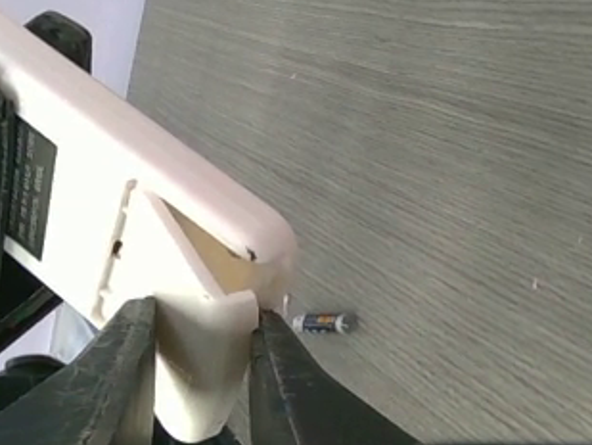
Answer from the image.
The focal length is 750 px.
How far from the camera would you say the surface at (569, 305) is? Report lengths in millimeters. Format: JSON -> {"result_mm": 272}
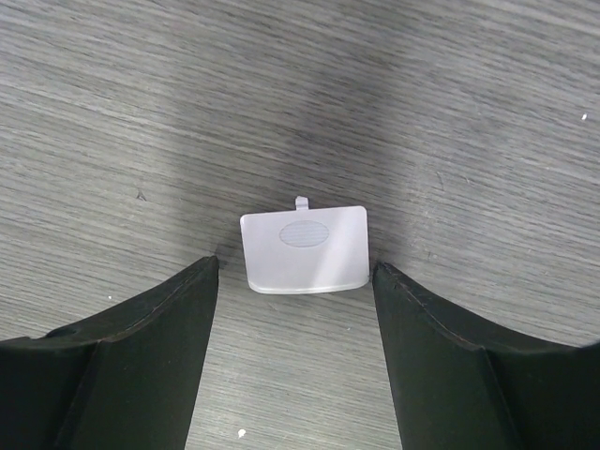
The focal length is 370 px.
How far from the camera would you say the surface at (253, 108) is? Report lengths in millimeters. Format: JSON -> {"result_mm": 130}
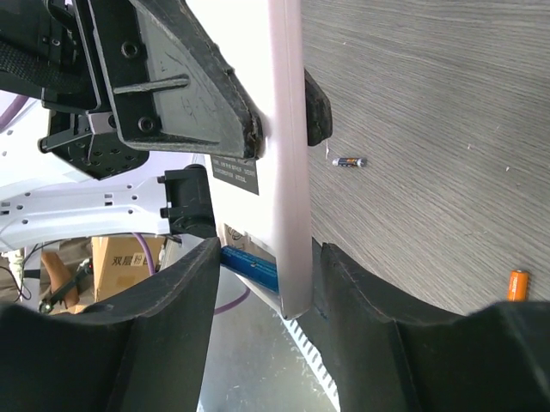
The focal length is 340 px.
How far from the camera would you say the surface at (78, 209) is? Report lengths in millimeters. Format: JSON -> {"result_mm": 386}
